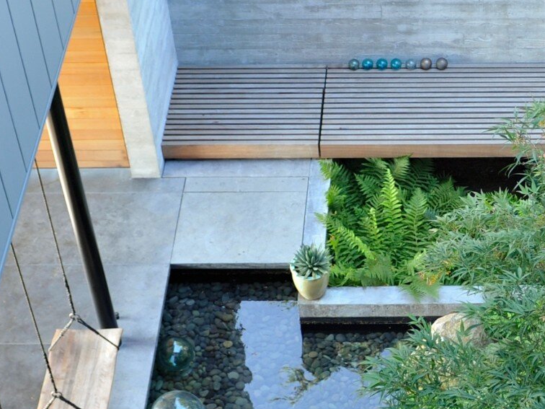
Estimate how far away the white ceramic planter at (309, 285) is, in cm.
815.6
